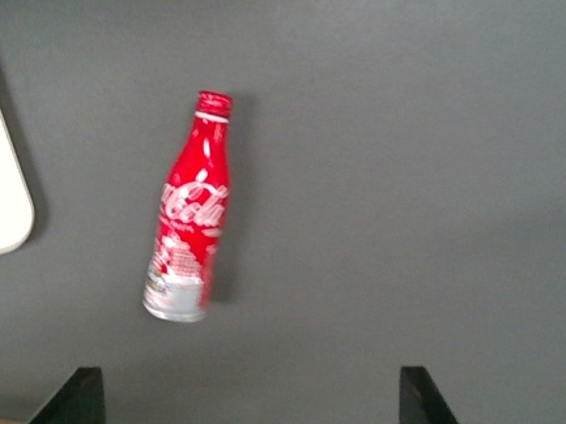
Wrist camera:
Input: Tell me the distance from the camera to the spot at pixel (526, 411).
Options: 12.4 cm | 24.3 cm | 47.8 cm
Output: 47.8 cm
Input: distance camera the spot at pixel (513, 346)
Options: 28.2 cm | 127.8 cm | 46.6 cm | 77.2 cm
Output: 46.6 cm
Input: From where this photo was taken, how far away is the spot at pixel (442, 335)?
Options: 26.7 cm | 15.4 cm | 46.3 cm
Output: 46.3 cm
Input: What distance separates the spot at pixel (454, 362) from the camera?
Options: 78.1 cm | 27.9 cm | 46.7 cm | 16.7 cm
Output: 46.7 cm
